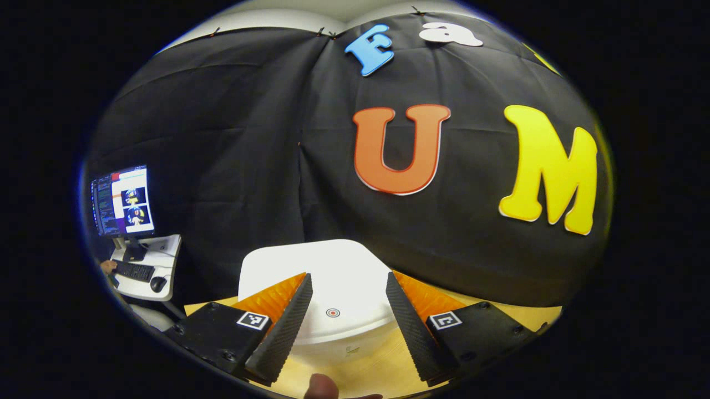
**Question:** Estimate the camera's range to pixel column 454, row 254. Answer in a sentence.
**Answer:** The depth of pixel column 454, row 254 is 15.7 in.

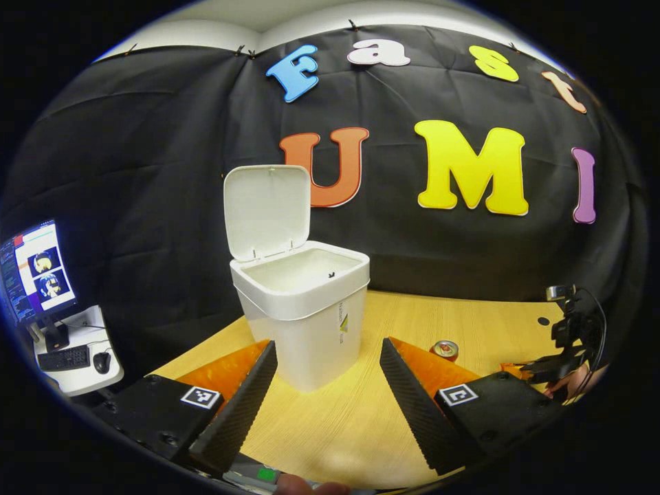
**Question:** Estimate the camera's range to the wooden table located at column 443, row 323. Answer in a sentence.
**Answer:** The depth of the wooden table located at column 443, row 323 is 22.1 in.

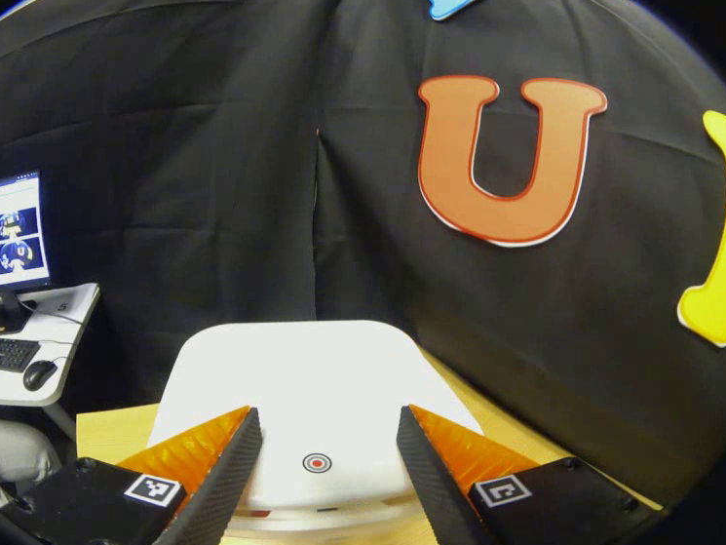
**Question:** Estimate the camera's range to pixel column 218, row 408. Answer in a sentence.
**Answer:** The depth of pixel column 218, row 408 is 6.3 in.

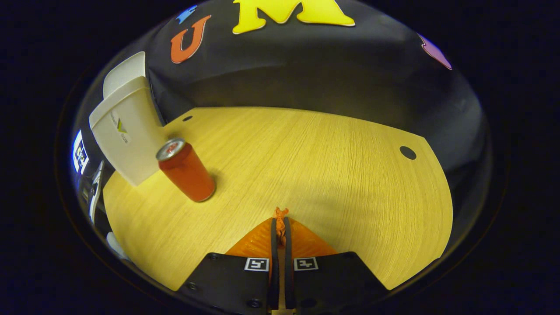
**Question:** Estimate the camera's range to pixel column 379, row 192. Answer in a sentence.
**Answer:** The depth of pixel column 379, row 192 is 7.5 in.

